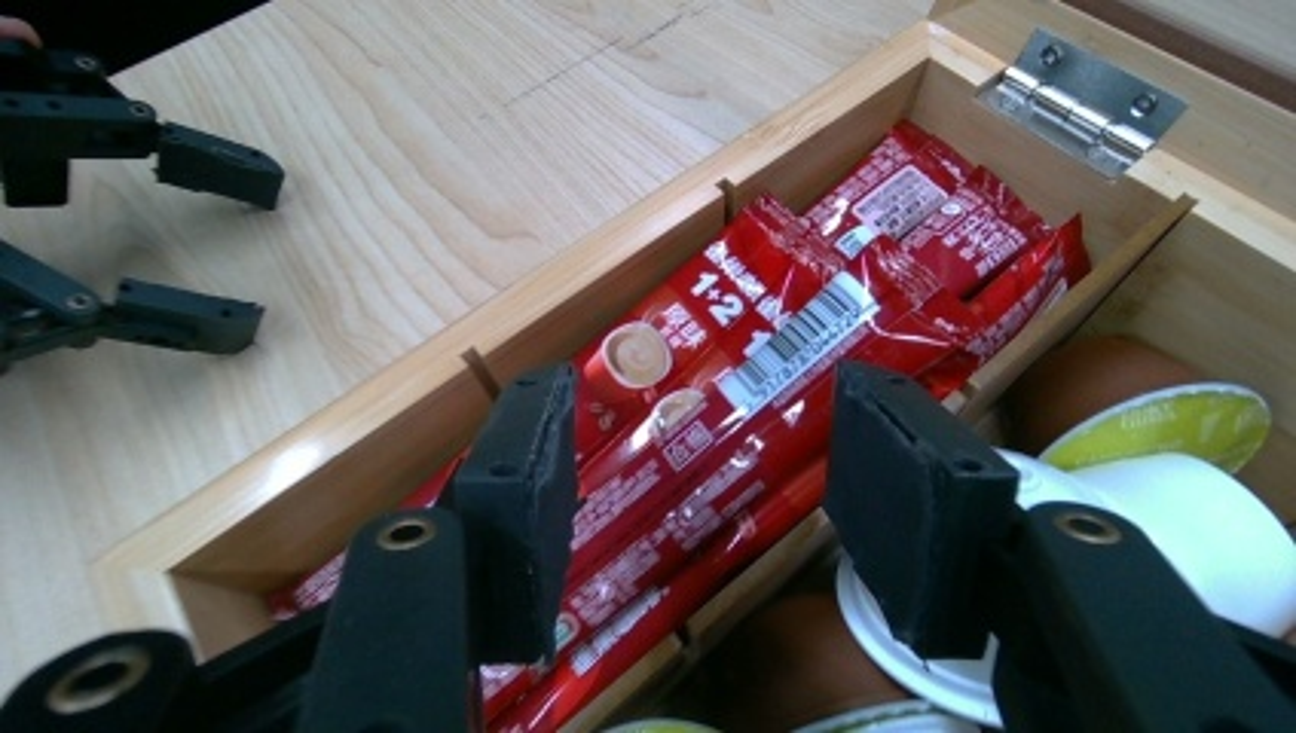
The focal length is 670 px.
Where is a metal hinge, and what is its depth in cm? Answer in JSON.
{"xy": [1086, 99], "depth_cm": 15.5}
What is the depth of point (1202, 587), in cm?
11.5
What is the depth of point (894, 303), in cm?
14.2
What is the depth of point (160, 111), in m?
0.30
